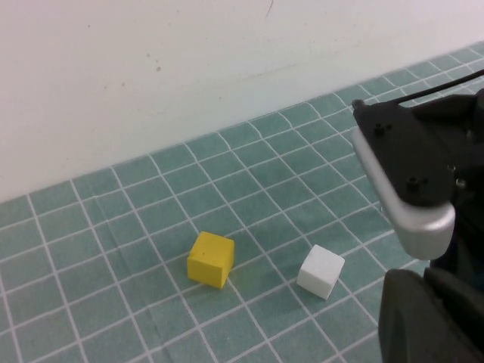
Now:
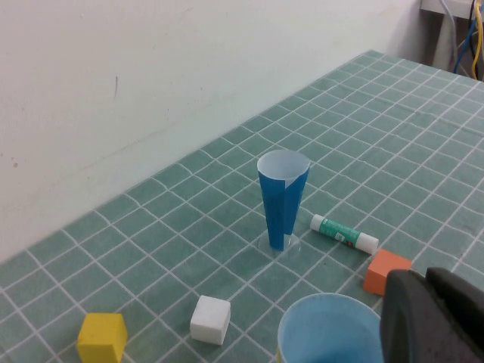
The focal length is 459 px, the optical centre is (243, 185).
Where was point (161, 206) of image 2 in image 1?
[283, 143]
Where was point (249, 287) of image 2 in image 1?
[365, 250]
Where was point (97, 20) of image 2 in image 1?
out of view
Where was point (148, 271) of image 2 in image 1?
[261, 205]
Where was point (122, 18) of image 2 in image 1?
out of view
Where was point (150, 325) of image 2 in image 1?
[257, 259]
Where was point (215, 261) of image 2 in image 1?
[331, 213]
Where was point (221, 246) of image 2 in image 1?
[340, 199]
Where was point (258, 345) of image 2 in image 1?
[365, 311]
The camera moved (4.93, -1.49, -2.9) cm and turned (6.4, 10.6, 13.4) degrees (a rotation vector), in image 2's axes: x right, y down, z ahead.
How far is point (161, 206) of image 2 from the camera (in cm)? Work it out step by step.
Same point in image 1: (283, 143)
Lens distortion: small
With the camera's turn undone = (283, 143) rotated by (-6.4, -10.6, -13.4) degrees = (194, 196)
Disparity in x = 194 - 161 = 33 px
Pixels from centre = 194 - 243 = -49 px
Depth = (focal length * move right - pixels from centre * move ahead) / disparity = (459 * 4.93 - (-49) * (-2.9)) / 33 = (2262.87 - 142.1) / 33 = 2120.77 / 33 = 64.3 cm
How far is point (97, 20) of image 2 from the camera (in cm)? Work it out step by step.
Same point in image 1: out of view, so can't triangulate
Estimated depth: about 53.7 cm
